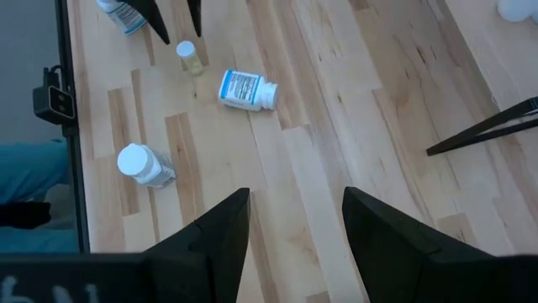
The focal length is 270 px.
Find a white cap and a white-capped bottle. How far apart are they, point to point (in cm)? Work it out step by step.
White cap: pixel (135, 160), depth ~ 33.9 cm
White-capped bottle: pixel (123, 15), depth ~ 44.5 cm
Difference across the image ~ 24.7 cm
Depth difference = 44.5 - 33.9 = 10.6 cm
Total distance = sqrt(difference across the image**2 + depth difference**2) = sqrt(24.7**2 + 10.6**2) = 26.9 cm
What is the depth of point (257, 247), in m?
0.385
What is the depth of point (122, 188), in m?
0.416
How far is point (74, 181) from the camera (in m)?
0.420
